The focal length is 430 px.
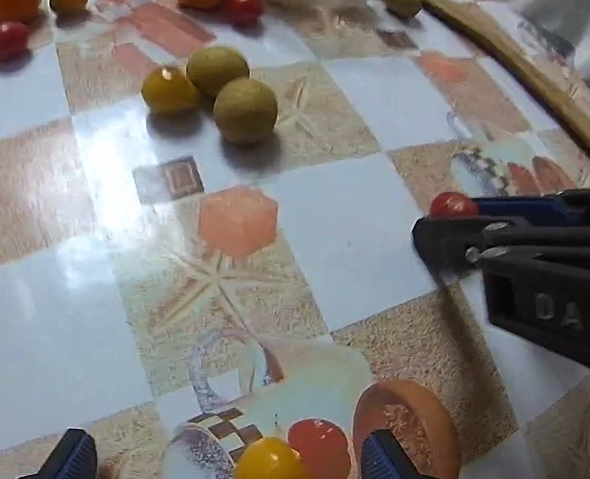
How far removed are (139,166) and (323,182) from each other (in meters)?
0.075

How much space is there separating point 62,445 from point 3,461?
40mm

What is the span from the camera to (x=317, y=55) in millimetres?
219

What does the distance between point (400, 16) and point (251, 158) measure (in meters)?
0.179

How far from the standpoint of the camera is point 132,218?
0.497 ft

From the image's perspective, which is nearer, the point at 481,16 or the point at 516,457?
the point at 516,457

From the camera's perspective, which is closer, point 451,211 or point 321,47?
point 451,211

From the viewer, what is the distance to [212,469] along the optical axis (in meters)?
0.116

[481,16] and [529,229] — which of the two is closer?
[529,229]

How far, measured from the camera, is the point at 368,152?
0.626 feet

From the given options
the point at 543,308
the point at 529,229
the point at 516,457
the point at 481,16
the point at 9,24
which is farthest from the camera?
the point at 481,16

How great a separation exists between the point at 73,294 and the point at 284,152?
0.102m

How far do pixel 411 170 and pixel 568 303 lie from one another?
0.419ft

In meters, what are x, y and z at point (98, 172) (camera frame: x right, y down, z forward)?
(-0.077, -0.030, 0.158)

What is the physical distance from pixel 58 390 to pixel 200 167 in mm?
100

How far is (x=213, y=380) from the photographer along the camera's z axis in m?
0.130

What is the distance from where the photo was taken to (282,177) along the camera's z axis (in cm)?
17.3

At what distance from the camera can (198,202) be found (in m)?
0.160

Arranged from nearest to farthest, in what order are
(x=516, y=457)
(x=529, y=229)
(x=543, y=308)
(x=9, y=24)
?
(x=543, y=308), (x=529, y=229), (x=516, y=457), (x=9, y=24)

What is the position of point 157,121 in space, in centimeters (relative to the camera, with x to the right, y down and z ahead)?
(-5.8, -5.3, 17.6)

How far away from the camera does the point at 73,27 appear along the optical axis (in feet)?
0.663

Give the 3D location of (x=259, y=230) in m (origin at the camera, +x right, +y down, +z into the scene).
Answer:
(-0.013, -0.003, 0.159)

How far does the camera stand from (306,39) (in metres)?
0.226
